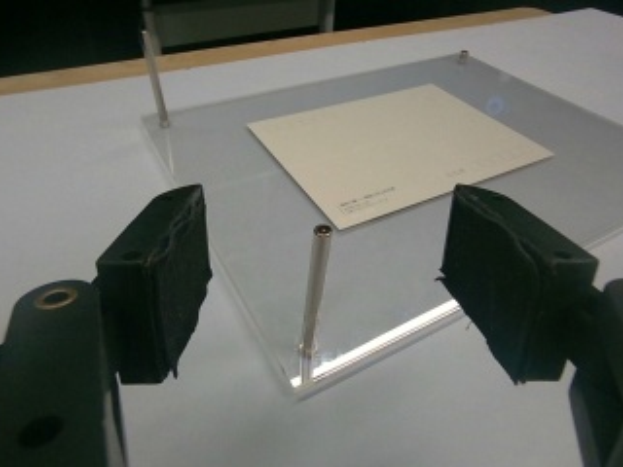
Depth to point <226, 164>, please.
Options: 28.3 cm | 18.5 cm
28.3 cm
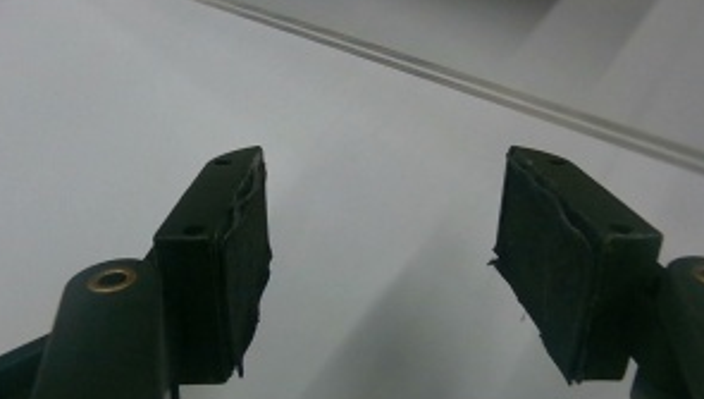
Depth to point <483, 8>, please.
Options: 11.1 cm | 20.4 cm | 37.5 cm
20.4 cm
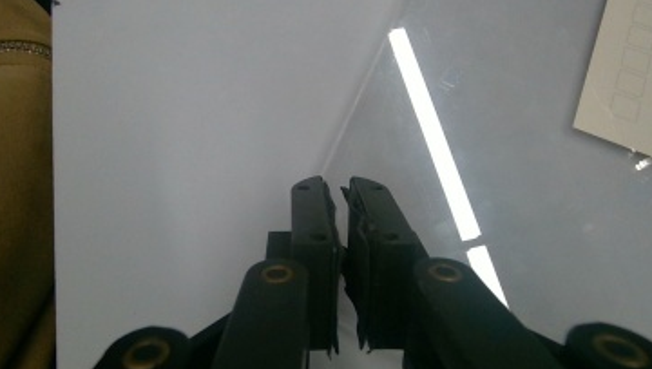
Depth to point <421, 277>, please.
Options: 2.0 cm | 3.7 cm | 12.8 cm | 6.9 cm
6.9 cm
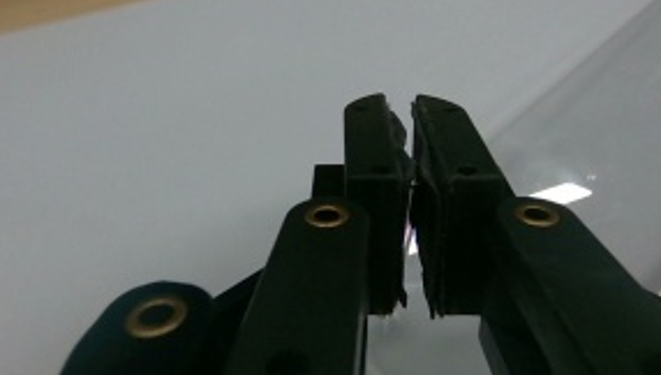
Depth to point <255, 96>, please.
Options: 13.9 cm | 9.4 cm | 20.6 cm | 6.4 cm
20.6 cm
